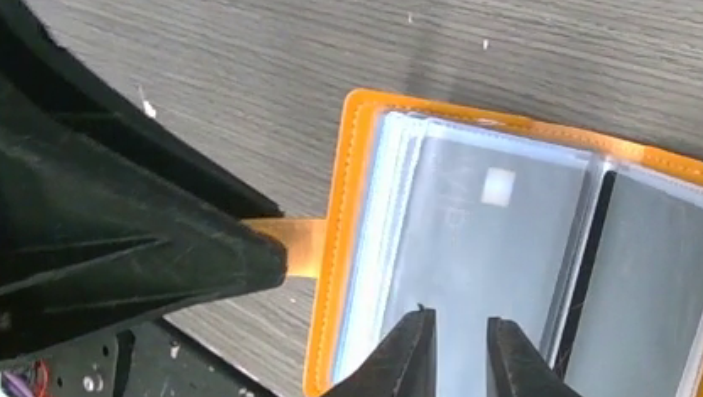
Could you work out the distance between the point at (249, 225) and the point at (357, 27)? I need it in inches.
4 in
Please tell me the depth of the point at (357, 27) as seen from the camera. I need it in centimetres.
29 cm
